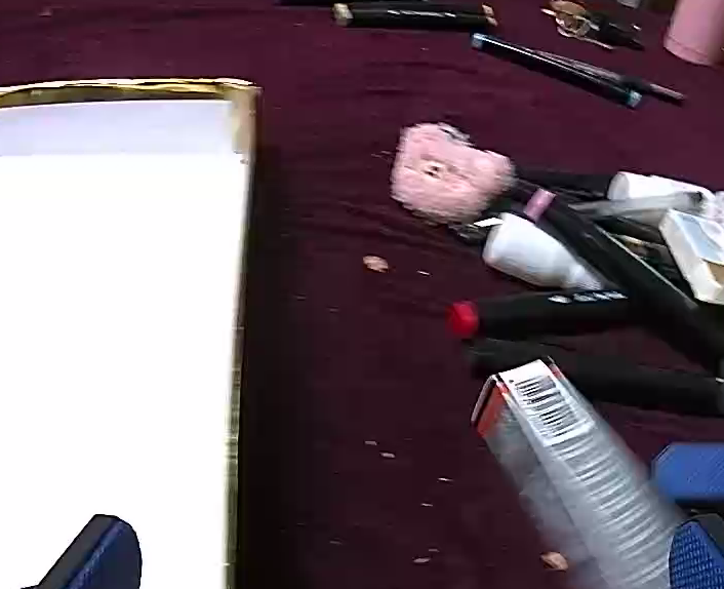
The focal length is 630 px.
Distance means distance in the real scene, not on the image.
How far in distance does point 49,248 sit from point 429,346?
0.17 meters

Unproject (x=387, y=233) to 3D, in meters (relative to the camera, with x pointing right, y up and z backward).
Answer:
(0.012, 0.029, -0.295)

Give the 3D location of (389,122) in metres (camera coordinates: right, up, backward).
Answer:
(0.016, 0.106, -0.378)

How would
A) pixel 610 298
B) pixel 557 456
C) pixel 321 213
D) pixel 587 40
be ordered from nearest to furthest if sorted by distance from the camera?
pixel 557 456 → pixel 610 298 → pixel 321 213 → pixel 587 40

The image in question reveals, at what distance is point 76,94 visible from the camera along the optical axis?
0.974 feet

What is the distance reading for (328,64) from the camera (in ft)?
1.42

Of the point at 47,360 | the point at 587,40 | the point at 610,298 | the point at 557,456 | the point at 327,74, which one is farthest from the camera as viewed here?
the point at 587,40

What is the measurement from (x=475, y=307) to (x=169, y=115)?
0.606 ft

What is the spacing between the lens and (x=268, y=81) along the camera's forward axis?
1.314 ft

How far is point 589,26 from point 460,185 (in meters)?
0.40

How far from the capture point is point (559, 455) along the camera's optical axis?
0.18m

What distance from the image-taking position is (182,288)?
24.8cm

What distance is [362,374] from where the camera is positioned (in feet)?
0.76

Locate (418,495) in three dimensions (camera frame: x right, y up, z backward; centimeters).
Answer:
(1.8, -6.5, -19.7)

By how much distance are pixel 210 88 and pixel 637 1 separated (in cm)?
174.7

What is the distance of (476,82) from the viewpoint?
1.471 feet

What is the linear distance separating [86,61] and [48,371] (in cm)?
29.1

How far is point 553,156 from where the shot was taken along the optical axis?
379mm

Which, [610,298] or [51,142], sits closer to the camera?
[610,298]

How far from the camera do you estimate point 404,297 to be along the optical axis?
0.27 m

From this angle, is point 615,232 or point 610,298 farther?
point 615,232

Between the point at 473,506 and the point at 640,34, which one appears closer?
the point at 473,506

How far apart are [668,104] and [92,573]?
1.825ft
